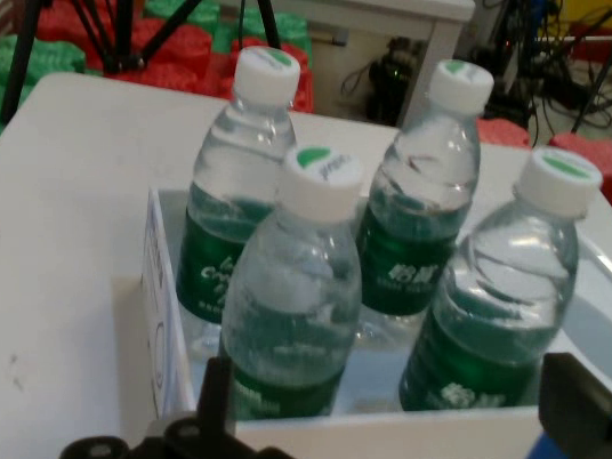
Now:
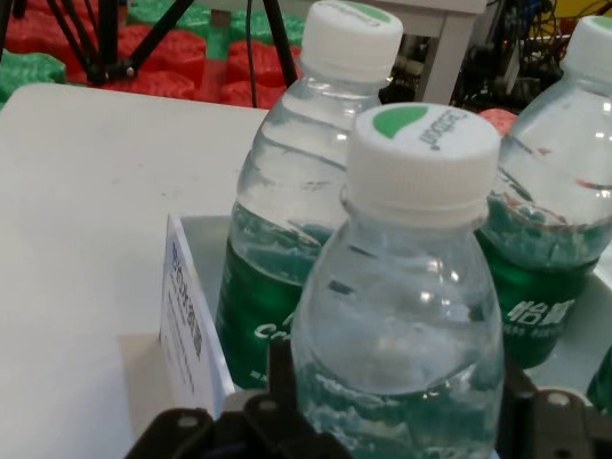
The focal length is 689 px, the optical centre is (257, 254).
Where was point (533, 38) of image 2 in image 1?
[540, 39]
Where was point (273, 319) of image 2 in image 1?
[213, 263]
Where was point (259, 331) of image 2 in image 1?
[204, 272]
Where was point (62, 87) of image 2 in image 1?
[80, 77]
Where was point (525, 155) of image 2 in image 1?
[401, 160]
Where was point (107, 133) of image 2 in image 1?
[115, 118]
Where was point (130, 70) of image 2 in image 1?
[141, 61]
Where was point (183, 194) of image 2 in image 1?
[172, 173]
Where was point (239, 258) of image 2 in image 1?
[193, 221]
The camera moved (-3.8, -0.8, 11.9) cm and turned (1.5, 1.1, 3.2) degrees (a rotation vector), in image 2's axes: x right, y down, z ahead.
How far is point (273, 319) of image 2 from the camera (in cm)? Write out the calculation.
In image 1: (213, 263)
Lens distortion: small
Corrected for the turn = (213, 263) rotated by (-1.5, -1.1, -3.2) degrees = (201, 284)
Disparity in x = 201 - 273 = -72 px
Pixels from centre = 201 - 257 = -56 px
Depth = (focal length * move right - pixels from centre * move ahead) / disparity = (689 * (-3.8) - (-56) * 11.9) / (-72) = (-2618.2 - (-666.4)) / (-72) = -1951.8 / (-72) = 27.1 cm
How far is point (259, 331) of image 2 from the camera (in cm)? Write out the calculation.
In image 1: (204, 272)
Lens distortion: small
Corrected for the turn = (204, 272) rotated by (-1.5, -1.1, -3.2) degrees = (192, 293)
Disparity in x = 192 - 259 = -67 px
Pixels from centre = 192 - 257 = -65 px
Depth = (focal length * move right - pixels from centre * move ahead) / disparity = (689 * (-3.8) - (-65) * 11.9) / (-67) = (-2618.2 - (-773.5)) / (-67) = -1844.7 / (-67) = 27.5 cm
